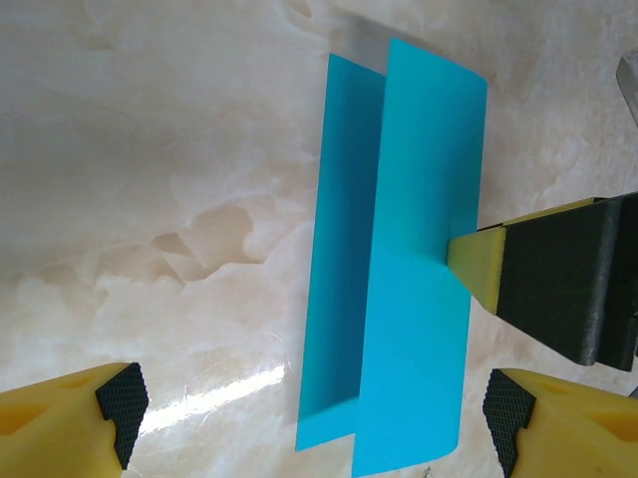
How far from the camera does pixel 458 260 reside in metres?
0.179

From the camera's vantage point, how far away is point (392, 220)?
169 millimetres

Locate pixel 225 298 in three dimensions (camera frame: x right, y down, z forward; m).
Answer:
(-0.035, 0.023, 0.161)

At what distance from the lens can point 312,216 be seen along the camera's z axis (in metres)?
0.183

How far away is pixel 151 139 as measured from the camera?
0.139 metres

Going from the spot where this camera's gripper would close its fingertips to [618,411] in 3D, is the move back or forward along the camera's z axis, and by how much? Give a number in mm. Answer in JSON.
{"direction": "back", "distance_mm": 23}

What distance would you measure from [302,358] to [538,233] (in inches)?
4.49

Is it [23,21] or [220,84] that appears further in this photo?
[220,84]

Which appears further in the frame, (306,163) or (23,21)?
(306,163)

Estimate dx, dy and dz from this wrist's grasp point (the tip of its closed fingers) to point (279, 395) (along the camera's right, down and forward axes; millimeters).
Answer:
(-16, 36, 86)

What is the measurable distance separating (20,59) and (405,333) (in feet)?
0.567

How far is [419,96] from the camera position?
173mm

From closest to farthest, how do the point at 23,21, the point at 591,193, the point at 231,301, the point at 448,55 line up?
the point at 23,21 → the point at 231,301 → the point at 448,55 → the point at 591,193

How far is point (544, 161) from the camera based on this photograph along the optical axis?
0.314 m

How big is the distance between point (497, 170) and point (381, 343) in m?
0.171

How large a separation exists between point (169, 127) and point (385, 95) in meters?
0.088

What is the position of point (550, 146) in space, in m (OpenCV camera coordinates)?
(0.195, -0.078, 0.317)

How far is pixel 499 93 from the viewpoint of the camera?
26.7 cm

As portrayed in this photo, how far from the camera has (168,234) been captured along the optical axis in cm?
14.5

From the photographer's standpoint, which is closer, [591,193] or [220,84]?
[220,84]

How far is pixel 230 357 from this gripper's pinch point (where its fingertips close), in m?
0.080

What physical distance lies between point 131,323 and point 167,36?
0.104 meters

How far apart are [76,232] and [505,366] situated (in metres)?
0.305

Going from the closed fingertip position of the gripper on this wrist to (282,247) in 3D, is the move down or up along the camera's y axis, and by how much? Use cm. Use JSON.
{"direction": "up", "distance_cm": 3.2}

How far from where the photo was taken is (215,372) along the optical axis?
0.160 metres

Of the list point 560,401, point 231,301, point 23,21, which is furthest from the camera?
point 231,301

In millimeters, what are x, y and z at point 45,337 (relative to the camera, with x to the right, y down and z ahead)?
(-86, 30, 125)
